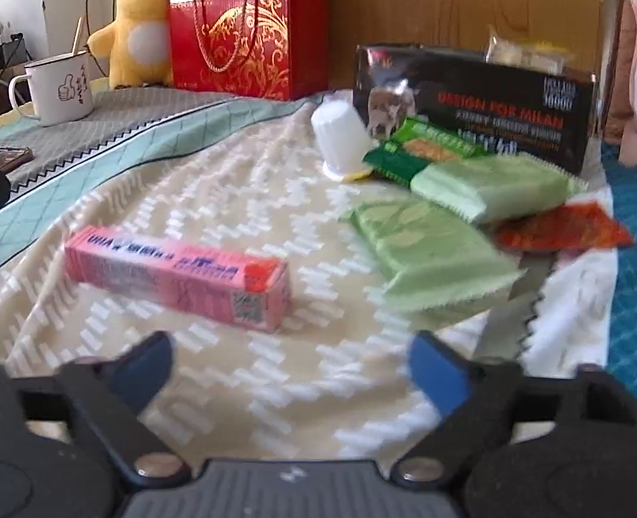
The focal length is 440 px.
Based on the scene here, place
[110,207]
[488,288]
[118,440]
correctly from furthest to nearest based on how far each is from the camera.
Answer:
[110,207], [488,288], [118,440]

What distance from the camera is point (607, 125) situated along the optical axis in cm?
42.6

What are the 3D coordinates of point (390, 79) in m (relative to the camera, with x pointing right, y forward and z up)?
(0.060, 0.339, 0.145)

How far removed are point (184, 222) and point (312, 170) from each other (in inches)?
4.23

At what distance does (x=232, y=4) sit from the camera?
1.605ft

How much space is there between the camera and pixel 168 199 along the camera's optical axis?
11.14 inches

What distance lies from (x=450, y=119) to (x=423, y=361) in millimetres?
258

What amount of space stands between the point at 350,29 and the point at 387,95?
0.857ft

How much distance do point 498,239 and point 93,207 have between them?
239 millimetres

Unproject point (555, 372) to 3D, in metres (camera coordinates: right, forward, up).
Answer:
(0.093, 0.154, -0.045)

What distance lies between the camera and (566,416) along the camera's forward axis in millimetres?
67

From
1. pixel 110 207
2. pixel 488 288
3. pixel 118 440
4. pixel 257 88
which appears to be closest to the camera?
pixel 118 440

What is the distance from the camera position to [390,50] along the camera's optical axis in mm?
327

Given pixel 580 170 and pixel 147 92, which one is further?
pixel 147 92

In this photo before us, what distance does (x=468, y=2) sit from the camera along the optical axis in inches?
17.65

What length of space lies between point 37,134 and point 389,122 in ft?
1.335

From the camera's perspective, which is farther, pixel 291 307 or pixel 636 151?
pixel 636 151

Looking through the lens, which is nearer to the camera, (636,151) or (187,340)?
(187,340)

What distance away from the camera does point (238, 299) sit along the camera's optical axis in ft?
0.584

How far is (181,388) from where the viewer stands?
6.10 inches

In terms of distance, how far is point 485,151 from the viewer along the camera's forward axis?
0.978ft

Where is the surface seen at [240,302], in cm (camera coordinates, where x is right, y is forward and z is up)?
(-3.2, 17.9, -1.8)

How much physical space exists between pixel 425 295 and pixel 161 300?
0.116 metres
